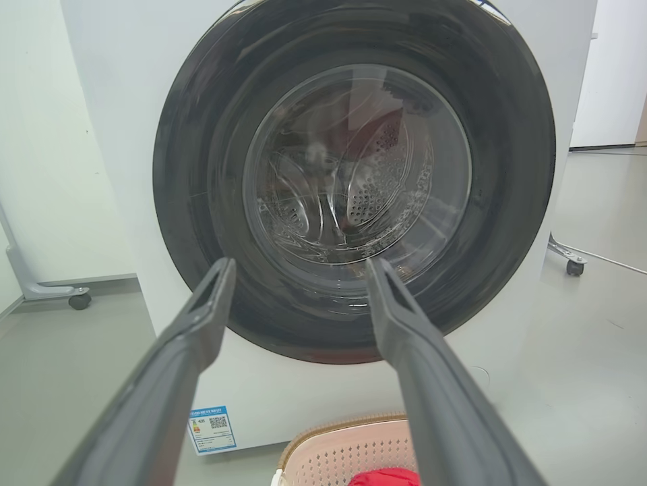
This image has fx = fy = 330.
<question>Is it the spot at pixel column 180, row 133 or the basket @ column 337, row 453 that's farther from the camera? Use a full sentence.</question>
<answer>In terms of distance to the camera, between the spot at pixel column 180, row 133 and the basket @ column 337, row 453 the larger belongs to the basket @ column 337, row 453.</answer>
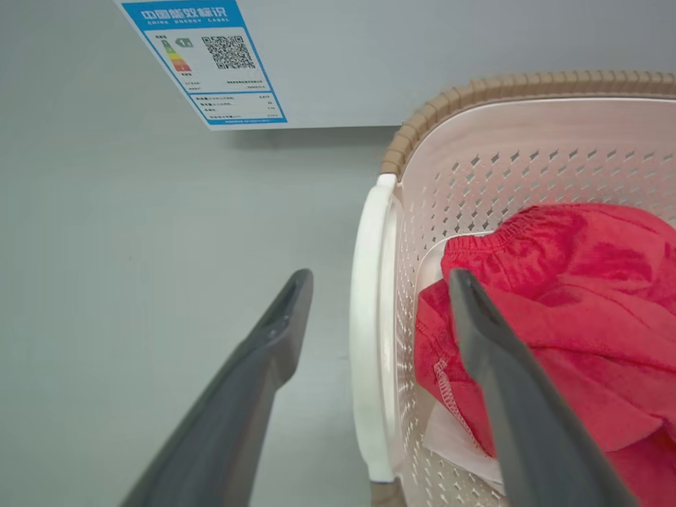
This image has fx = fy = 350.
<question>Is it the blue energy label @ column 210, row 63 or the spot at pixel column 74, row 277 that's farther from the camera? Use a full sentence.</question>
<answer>In terms of distance to the camera, between the blue energy label @ column 210, row 63 and the spot at pixel column 74, row 277 the larger belongs to the spot at pixel column 74, row 277.</answer>
